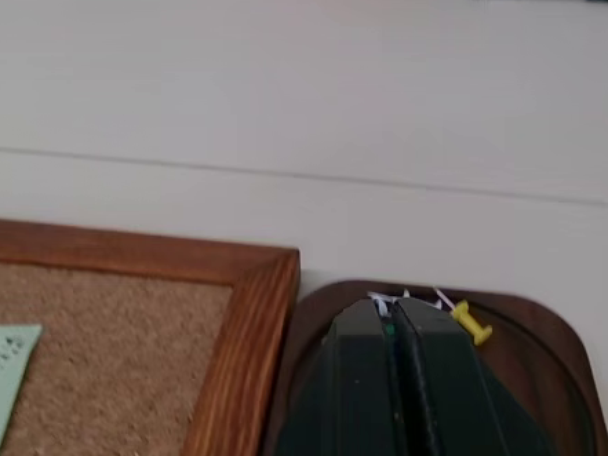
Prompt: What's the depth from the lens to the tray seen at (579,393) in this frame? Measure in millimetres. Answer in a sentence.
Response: The tray seen at (579,393) has a depth from the camera of 146 millimeters.

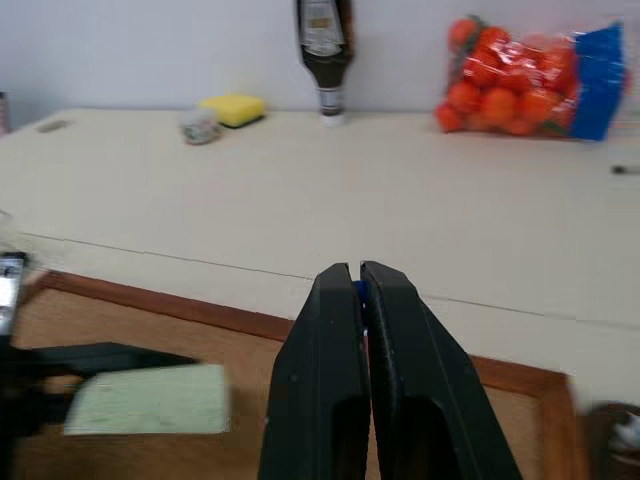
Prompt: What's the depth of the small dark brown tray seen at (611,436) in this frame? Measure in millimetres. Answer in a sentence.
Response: The small dark brown tray seen at (611,436) has a depth from the camera of 184 millimeters.

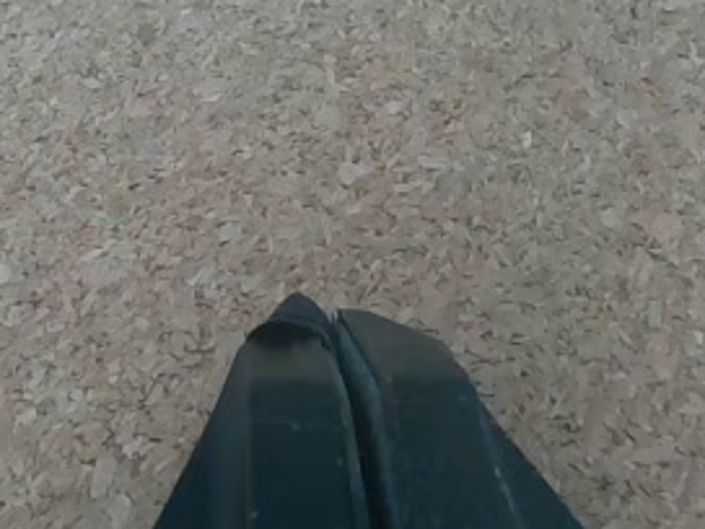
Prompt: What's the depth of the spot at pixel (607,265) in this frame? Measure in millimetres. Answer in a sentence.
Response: The spot at pixel (607,265) has a depth from the camera of 118 millimeters.

